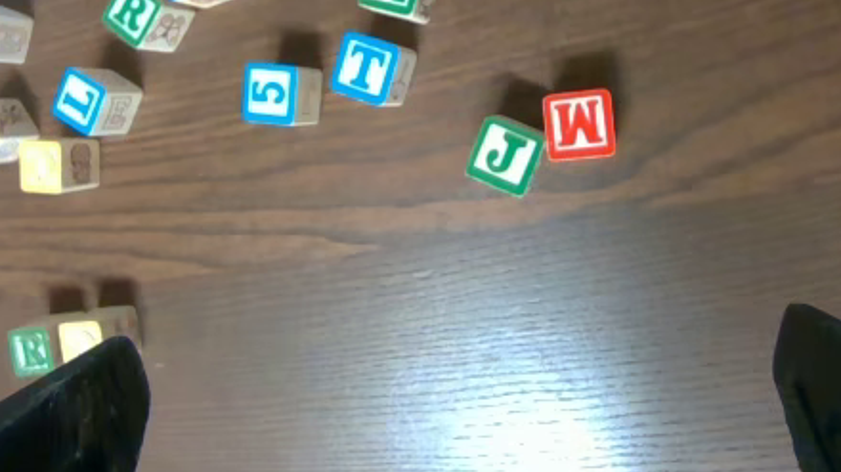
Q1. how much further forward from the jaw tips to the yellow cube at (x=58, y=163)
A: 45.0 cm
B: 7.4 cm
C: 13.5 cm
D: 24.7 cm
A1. D: 24.7 cm

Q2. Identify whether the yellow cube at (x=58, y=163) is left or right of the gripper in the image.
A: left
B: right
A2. A: left

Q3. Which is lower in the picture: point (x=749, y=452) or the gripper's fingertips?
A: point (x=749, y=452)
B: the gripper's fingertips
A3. A: point (x=749, y=452)

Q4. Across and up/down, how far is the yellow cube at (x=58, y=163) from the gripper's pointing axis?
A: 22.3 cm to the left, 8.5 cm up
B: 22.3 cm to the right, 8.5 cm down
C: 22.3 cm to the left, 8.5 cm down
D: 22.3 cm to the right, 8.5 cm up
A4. C: 22.3 cm to the left, 8.5 cm down

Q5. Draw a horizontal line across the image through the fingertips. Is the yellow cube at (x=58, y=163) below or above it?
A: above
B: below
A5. A: above

